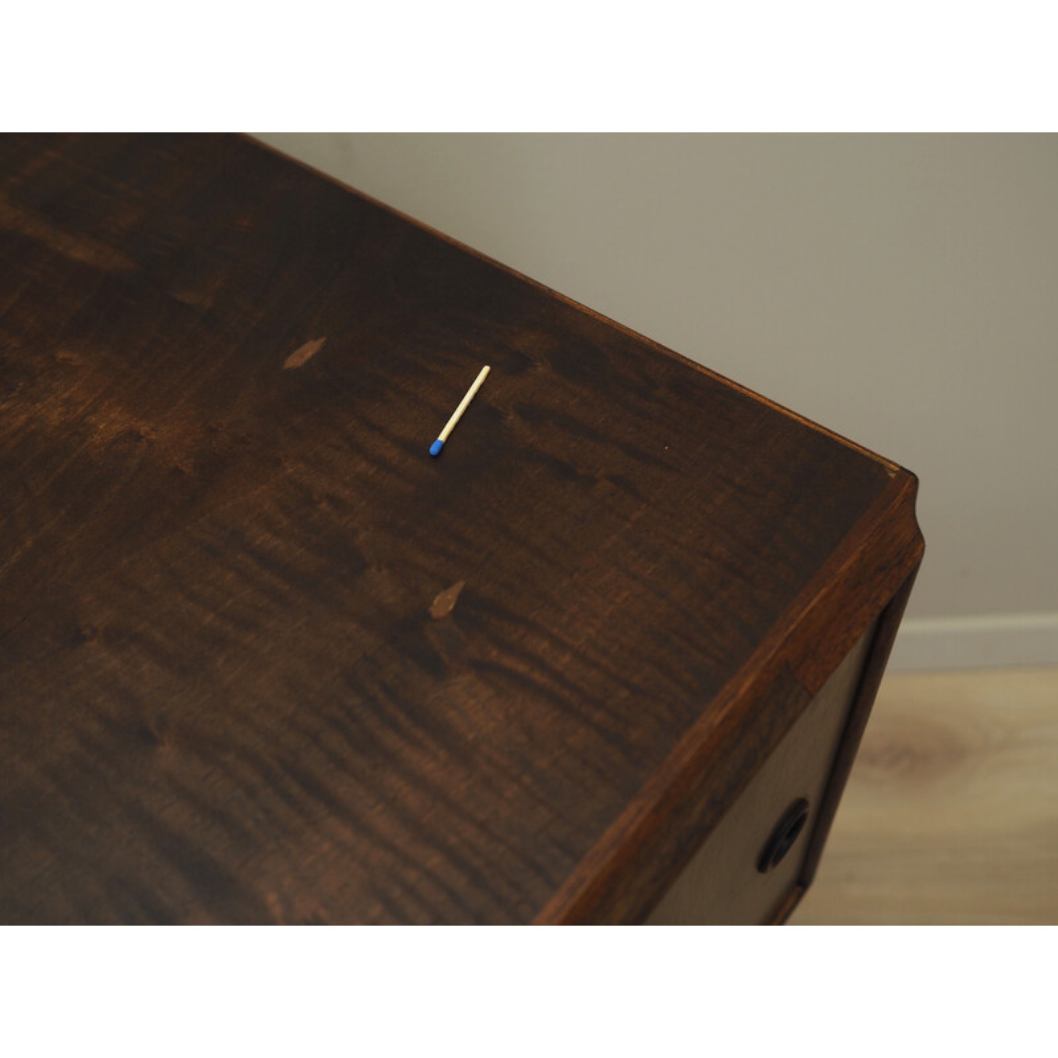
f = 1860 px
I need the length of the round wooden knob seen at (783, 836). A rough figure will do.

4 cm

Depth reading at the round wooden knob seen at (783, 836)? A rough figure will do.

80 cm

